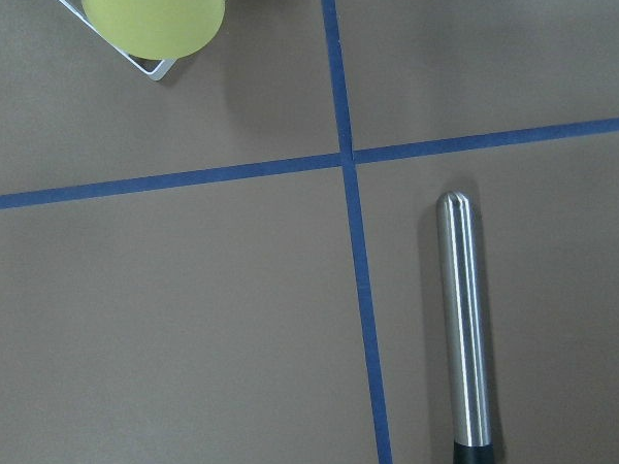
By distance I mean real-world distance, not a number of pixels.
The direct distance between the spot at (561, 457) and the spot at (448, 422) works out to 8.8 cm.
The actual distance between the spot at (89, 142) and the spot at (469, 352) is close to 30.7 cm.
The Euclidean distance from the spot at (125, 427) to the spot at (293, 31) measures 31.1 cm.
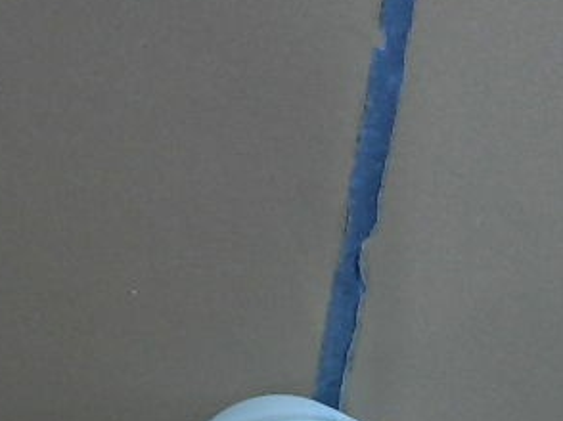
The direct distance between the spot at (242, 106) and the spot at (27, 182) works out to 6.4 cm.
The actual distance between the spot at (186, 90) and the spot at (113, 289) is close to 6.0 cm.
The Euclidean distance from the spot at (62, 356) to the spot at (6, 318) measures 1.9 cm.
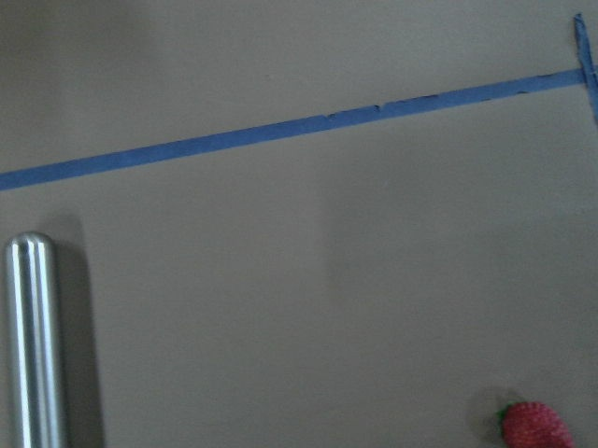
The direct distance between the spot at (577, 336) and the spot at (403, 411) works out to 11.0 cm.
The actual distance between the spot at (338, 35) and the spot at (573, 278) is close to 19.8 cm.
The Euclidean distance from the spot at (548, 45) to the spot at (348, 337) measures 21.6 cm.
